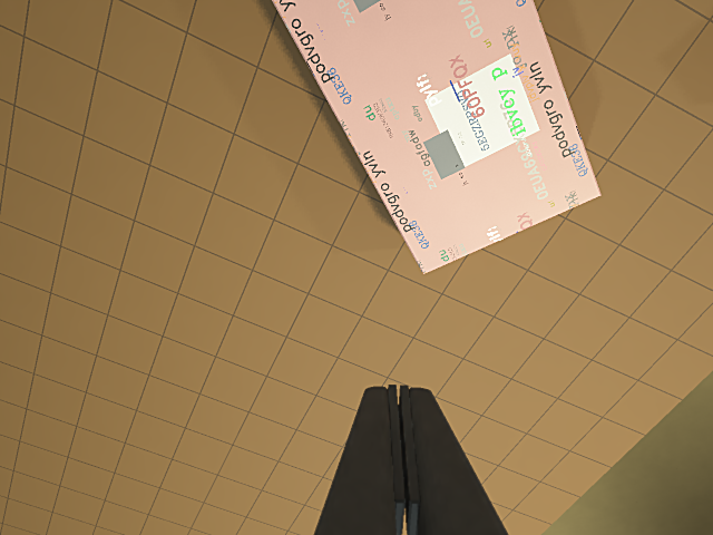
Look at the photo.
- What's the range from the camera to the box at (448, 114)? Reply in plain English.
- In this image, the depth of the box at (448, 114) is roughly 9.7 inches.
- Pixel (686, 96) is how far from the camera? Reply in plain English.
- The z-distance from the camera to pixel (686, 96) is 10.7 inches.
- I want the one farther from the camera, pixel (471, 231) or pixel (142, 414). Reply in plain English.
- Ranking pixel (471, 231) and pixel (142, 414) by depth, the farther comes out as pixel (142, 414).
